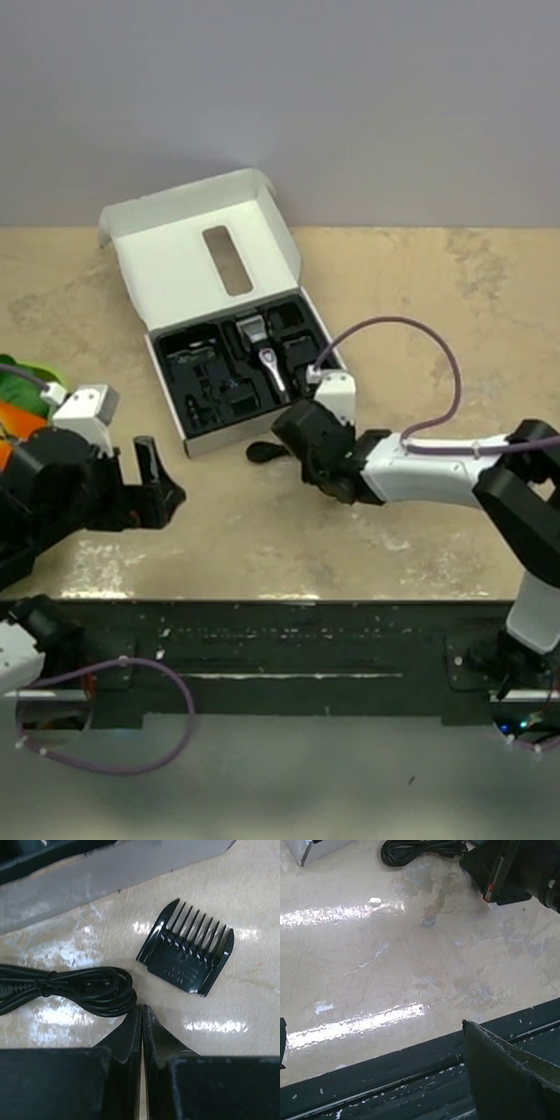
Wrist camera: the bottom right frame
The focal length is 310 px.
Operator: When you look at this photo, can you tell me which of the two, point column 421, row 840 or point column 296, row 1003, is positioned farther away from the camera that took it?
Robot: Point column 421, row 840
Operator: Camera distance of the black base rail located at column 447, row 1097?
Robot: Around 0.386 m
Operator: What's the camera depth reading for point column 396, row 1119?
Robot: Around 0.352 m
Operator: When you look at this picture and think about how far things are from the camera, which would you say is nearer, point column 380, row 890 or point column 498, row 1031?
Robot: Point column 380, row 890
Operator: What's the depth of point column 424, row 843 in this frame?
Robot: Around 0.350 m
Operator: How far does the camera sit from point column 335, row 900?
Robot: Around 0.316 m
